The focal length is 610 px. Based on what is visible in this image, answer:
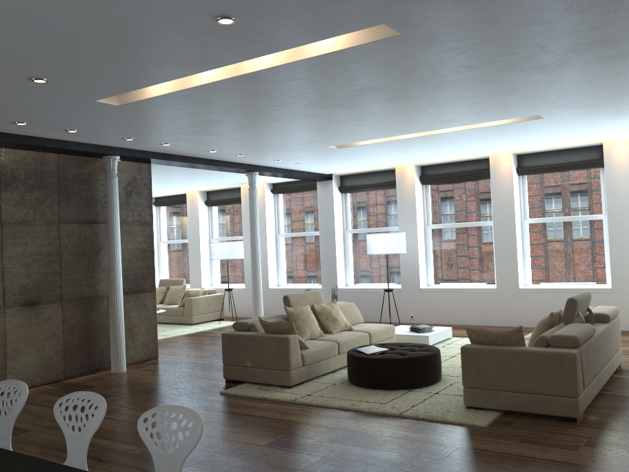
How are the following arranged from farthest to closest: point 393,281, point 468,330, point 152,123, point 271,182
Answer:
point 271,182 > point 393,281 > point 152,123 > point 468,330

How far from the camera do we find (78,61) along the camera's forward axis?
448cm

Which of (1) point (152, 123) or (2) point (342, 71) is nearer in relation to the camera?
(2) point (342, 71)

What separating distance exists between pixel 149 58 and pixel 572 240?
8152 mm

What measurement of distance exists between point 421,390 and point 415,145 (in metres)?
4.12

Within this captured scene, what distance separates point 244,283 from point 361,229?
3.37m

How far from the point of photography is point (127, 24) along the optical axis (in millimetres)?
3787

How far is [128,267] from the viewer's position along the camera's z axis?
28.7ft

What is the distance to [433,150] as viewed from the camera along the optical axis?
9.77 meters

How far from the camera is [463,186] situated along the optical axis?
37.3ft

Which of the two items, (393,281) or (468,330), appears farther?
(393,281)

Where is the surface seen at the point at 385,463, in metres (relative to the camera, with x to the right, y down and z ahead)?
(0.50, 1.62, 4.38)

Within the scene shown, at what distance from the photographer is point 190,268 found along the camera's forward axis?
14.9 m

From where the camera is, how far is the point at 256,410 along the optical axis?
5.95 meters

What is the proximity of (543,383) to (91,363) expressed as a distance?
227 inches

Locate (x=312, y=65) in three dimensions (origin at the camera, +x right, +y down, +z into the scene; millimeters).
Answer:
(-19, -1350, 4814)

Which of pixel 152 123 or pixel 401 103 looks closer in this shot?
pixel 401 103

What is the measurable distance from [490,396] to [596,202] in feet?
19.4

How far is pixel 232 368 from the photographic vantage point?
718 cm

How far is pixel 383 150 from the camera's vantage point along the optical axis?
31.0ft

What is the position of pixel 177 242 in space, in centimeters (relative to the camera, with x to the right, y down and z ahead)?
(-348, 16, 1559)

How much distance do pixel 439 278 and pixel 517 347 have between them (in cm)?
624

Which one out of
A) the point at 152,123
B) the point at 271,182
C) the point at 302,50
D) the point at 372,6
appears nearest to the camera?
the point at 372,6
